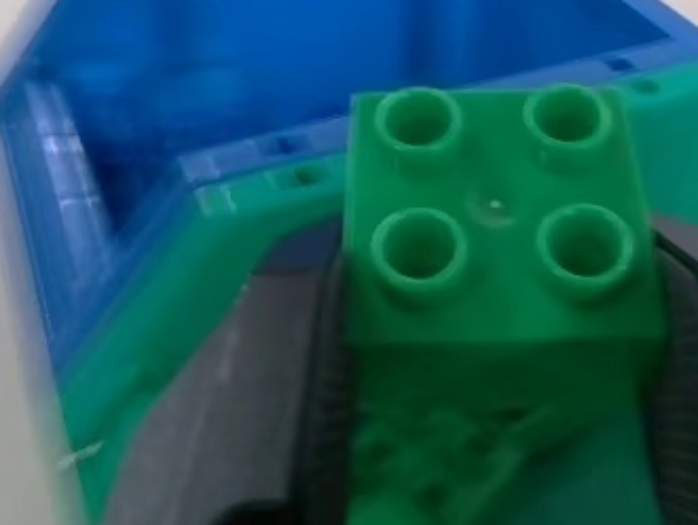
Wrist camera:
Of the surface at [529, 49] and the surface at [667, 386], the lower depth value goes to the surface at [667, 386].
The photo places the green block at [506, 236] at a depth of 8.4 cm.
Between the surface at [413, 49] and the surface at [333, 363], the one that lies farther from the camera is the surface at [413, 49].
